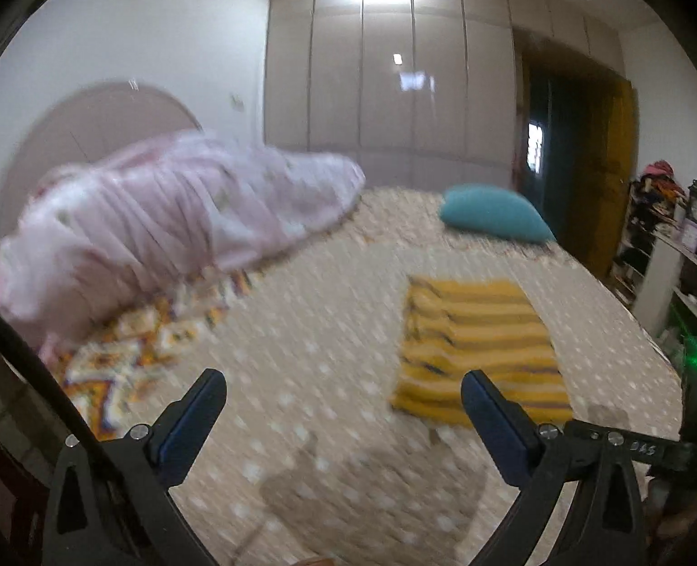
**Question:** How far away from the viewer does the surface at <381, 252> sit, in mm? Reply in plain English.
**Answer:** The surface at <381, 252> appears at a camera distance of 669 millimeters.

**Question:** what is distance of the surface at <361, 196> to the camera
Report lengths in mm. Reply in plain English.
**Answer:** In camera coordinates, the surface at <361, 196> has a depth of 1373 millimeters.

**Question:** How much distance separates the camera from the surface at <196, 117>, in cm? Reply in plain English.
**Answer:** The surface at <196, 117> lies at roughly 133.8 centimeters from the camera.

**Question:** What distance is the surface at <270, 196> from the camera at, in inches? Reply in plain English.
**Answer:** The z-distance from the camera to the surface at <270, 196> is 24.0 inches.

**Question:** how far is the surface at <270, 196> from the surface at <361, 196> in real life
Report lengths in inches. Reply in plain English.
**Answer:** Measured in 3D, the distance from the surface at <361, 196> to the surface at <270, 196> is 33.0 inches.

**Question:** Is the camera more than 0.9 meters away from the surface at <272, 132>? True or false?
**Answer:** true

